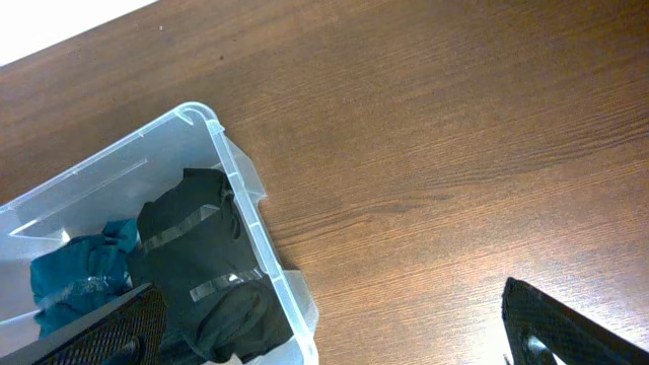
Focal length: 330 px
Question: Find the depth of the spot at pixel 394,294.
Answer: I'd say 38.9 centimeters.

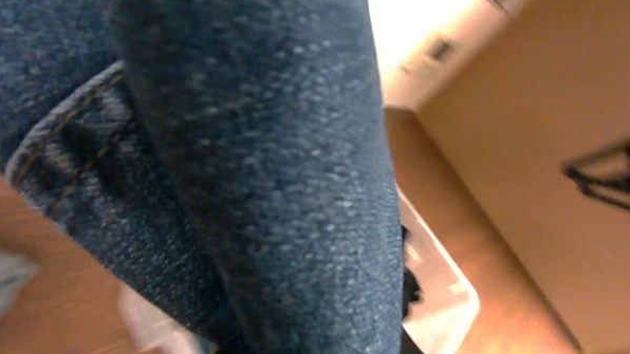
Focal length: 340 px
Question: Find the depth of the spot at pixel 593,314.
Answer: I'd say 82.7 centimeters.

